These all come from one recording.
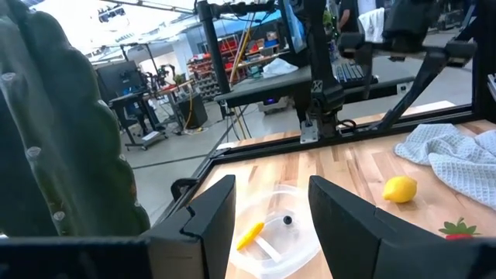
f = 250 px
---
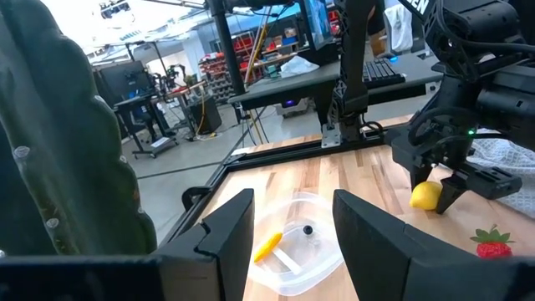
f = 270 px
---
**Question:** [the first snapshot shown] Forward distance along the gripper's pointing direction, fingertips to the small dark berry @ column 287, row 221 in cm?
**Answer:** Moving straight along its axis, the tool tip reaches the level of the small dark berry @ column 287, row 221 after 27.7 centimetres.

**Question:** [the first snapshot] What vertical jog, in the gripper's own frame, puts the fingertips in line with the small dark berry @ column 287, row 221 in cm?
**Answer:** The TCP, moving up or down in the tool frame to center on the small dark berry @ column 287, row 221, needs to go 23.0 centimetres down.

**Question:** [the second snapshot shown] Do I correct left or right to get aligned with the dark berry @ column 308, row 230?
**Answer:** Relative to my fingers, the dark berry @ column 308, row 230 is on my right.

